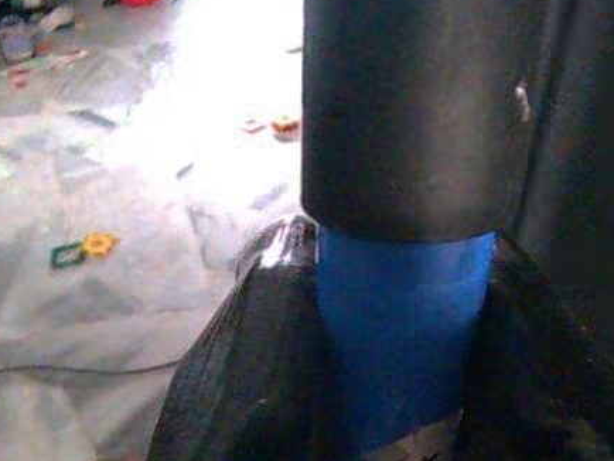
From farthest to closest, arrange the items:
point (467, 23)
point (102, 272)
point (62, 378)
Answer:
point (102, 272) → point (62, 378) → point (467, 23)

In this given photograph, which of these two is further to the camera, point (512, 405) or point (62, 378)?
point (62, 378)

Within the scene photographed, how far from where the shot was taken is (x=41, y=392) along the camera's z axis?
1.085 meters

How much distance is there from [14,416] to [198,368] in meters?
1.153

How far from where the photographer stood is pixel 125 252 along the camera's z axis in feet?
4.564

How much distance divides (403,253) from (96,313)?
4.175 feet

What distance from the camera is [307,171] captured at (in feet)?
0.214

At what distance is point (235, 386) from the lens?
60 mm

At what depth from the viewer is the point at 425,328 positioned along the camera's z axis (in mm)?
66

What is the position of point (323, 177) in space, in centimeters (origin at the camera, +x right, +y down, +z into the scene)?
(0.2, -0.6, 6.3)

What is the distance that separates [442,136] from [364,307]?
0.84 inches

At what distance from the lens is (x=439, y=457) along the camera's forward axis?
78 mm

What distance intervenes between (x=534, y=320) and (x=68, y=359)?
1.210 m

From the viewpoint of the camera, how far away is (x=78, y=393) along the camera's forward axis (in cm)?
108.3

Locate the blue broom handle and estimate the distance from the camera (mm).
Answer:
(401, 330), 66 mm

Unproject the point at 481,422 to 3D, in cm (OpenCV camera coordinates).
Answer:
(2.1, 2.3, 6.9)

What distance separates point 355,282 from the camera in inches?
2.54

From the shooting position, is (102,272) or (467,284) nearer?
(467,284)
